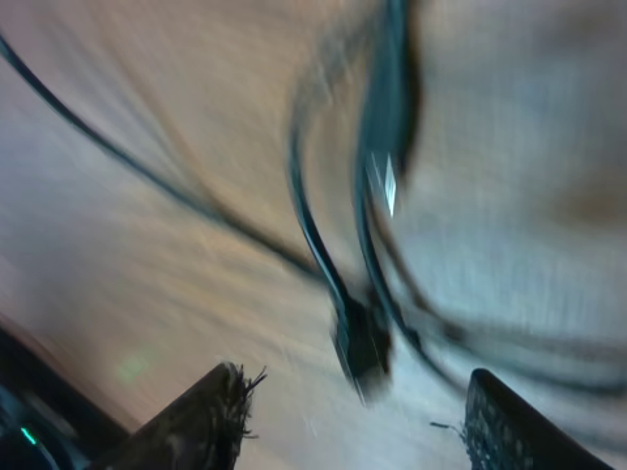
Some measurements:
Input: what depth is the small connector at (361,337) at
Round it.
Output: 7 inches.
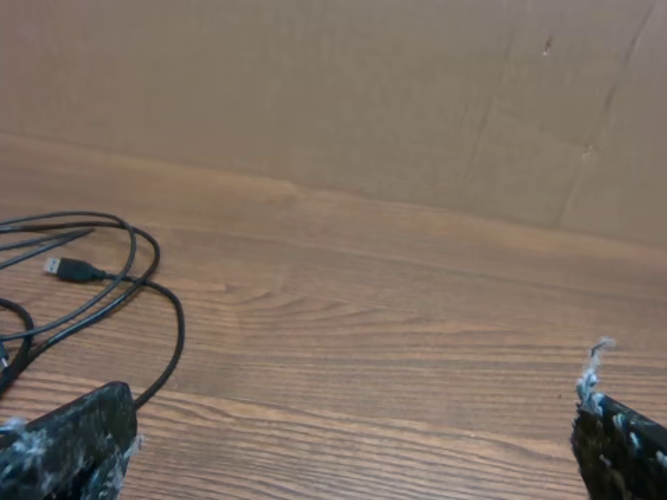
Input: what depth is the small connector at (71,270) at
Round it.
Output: 14 inches.
